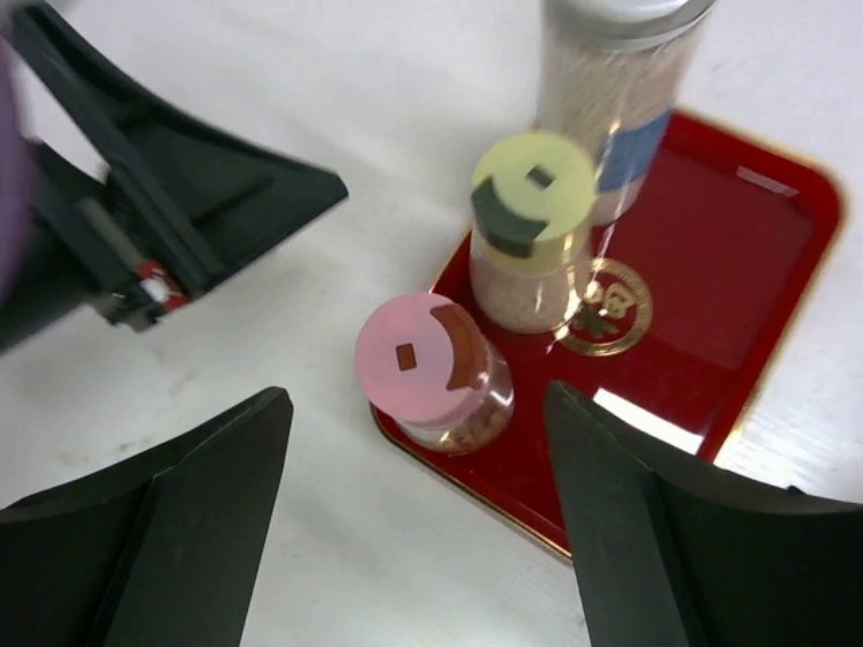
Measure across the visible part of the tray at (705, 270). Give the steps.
Real span ≈ 24.1 cm
Edges: (504, 516), (705, 121)
Apparent span = √((705 - 504)² + (516 - 121)²) = 443 px
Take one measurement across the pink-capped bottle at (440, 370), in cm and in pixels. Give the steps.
Real span ≈ 4.3 cm
Edges: (386, 412), (483, 337)
Apparent span = √((483 - 386)² + (412 - 337)²) = 123 px
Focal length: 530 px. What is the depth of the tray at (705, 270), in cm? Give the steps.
Distance = focal length × real span / apparent span = 530 × 24.1 / 443 = 28.8 cm
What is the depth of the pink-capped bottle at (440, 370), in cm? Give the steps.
Distance = focal length × real span / apparent span = 530 × 4.3 / 123 = 18.5 cm
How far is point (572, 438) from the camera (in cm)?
11.9
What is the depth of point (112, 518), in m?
0.069
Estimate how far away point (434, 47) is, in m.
0.352
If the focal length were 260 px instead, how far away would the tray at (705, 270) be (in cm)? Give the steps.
Distance = focal length × real span / apparent span = 260 × 24.1 / 443 = 14.1 cm
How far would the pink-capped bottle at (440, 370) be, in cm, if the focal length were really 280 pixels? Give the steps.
Distance = focal length × real span / apparent span = 280 × 4.3 / 123 = 9.8 cm
